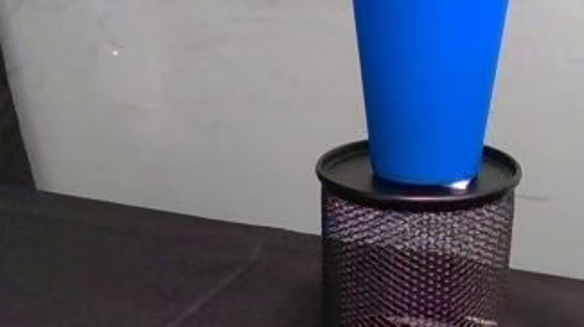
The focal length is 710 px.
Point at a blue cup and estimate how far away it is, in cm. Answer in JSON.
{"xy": [428, 20], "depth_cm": 25.0}
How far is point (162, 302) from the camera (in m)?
0.40
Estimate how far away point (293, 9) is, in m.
0.73
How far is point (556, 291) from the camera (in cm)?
39.3
